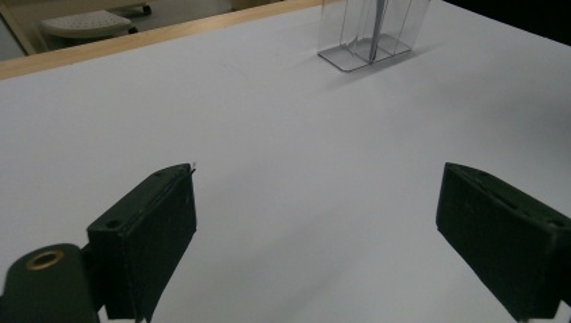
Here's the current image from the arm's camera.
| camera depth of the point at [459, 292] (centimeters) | 18.1 |
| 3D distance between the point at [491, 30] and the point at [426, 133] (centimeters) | 30.8 |
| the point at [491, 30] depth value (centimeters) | 45.4 |
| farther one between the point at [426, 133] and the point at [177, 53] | point at [177, 53] |
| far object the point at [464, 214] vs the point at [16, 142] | point at [16, 142] |
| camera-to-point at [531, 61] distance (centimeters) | 38.7 |
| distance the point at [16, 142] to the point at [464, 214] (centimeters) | 33.9 |
